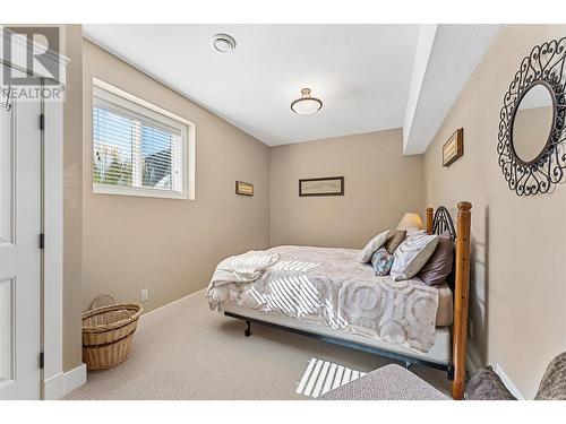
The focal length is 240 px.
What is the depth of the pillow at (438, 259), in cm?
168.7
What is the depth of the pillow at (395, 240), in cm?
226.2
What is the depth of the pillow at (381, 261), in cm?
199.8
